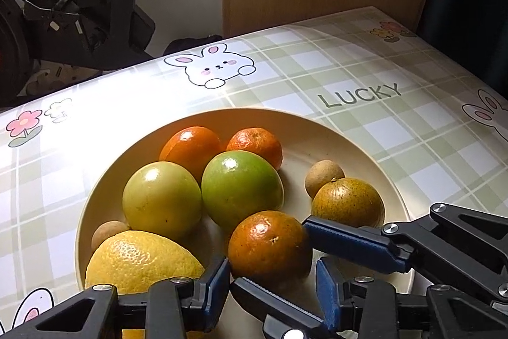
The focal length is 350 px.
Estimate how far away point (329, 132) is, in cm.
23.9
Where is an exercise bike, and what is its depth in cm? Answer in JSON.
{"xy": [0, 20], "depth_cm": 68.2}
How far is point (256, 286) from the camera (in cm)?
13.2
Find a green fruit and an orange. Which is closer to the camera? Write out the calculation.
Green fruit: pixel (241, 184), depth ≈ 18.1 cm
Orange: pixel (259, 142), depth ≈ 21.9 cm
Compare the depths: 18.1 < 21.9
Answer: green fruit
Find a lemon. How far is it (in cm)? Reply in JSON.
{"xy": [131, 261], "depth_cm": 13.6}
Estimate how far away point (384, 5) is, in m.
0.474
